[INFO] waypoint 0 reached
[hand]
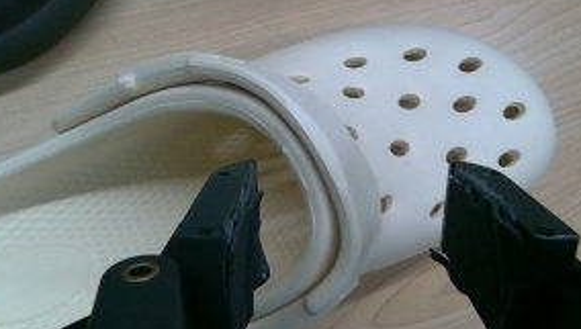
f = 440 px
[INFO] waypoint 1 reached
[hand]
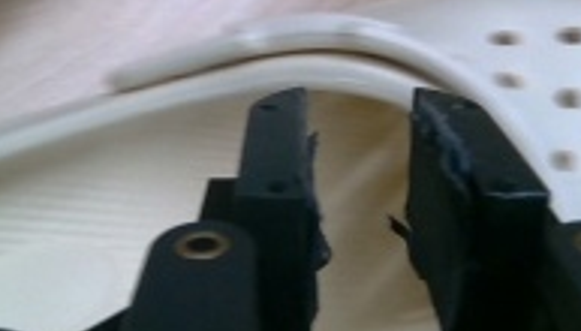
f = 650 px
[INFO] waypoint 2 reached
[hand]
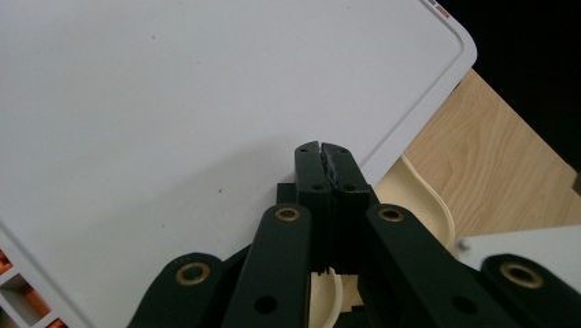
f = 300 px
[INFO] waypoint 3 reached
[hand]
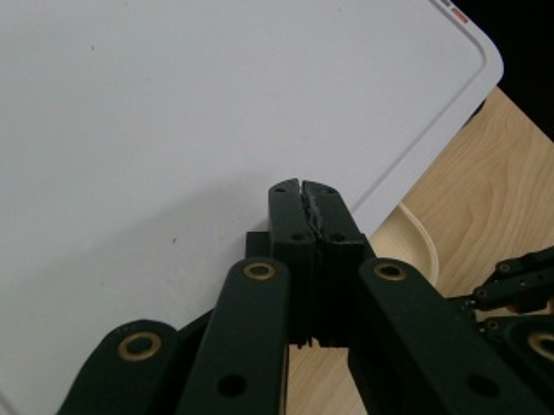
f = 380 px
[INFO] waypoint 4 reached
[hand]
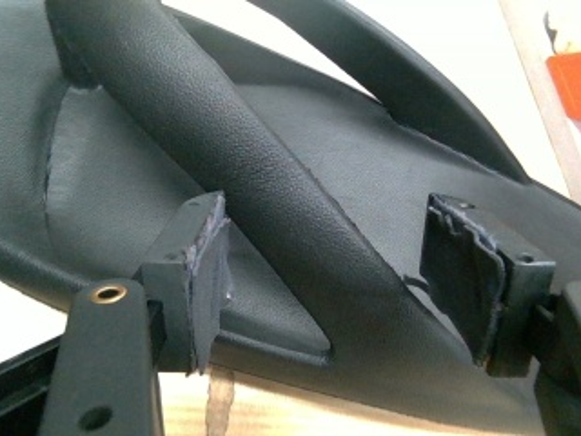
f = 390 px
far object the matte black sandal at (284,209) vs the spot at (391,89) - the spot at (391,89)
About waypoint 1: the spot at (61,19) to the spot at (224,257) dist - 6.3 inches
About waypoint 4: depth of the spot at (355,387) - 4.9 inches
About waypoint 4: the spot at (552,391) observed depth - 2.7 inches
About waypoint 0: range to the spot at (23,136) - 7.8 inches
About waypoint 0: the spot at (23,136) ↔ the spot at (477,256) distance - 7.6 inches
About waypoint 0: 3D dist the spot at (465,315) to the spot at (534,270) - 5.9 inches
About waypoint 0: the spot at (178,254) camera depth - 2.9 inches
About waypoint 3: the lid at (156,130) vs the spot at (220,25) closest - the lid at (156,130)
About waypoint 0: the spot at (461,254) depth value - 3.7 inches
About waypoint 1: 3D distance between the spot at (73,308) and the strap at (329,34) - 4.2 inches
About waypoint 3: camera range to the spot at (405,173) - 5.3 inches
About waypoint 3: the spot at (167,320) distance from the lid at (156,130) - 2.2 inches
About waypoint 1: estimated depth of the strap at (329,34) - 5.5 inches
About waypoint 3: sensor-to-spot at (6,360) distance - 3.0 inches
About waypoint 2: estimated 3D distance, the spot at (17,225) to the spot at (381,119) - 5.2 inches
